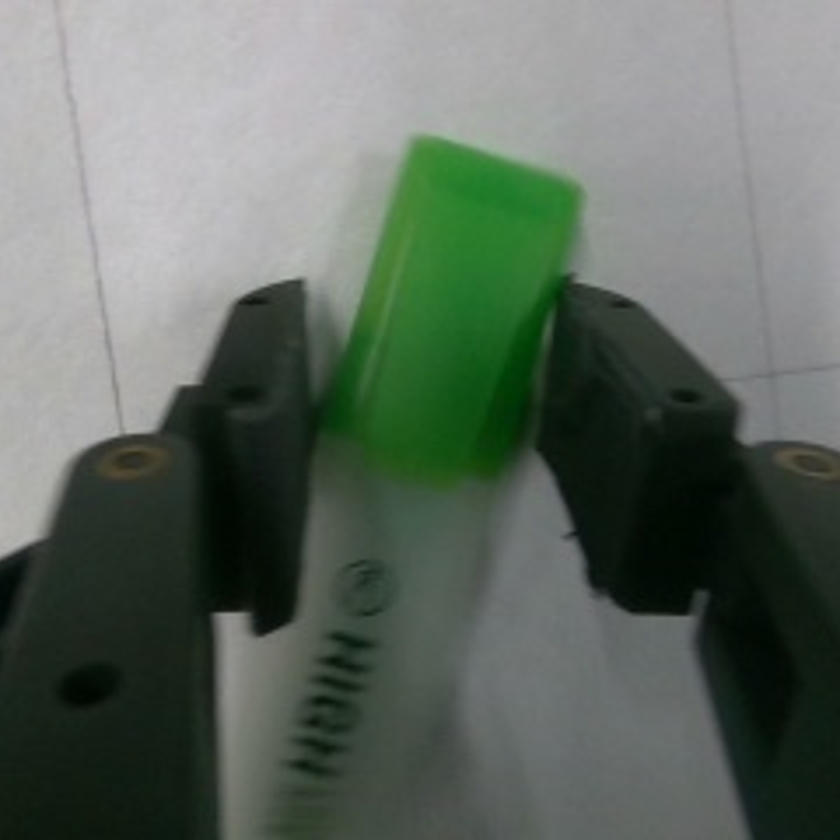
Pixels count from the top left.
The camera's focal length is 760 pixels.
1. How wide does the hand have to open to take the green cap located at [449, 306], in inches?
The estimated width of the green cap located at [449, 306] is 0.9 inches.
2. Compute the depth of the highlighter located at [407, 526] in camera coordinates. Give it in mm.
The highlighter located at [407, 526] appears at a camera distance of 97 millimetres.
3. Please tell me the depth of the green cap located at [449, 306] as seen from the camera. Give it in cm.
The camera is separated from the green cap located at [449, 306] by 9.7 centimetres.
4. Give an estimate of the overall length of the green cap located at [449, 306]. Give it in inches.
The longest visible dimension of the green cap located at [449, 306] is 1.7 inches.
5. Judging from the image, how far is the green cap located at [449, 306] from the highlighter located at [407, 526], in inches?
Straight-line distance, the green cap located at [449, 306] to the highlighter located at [407, 526]: 1.1 inches.
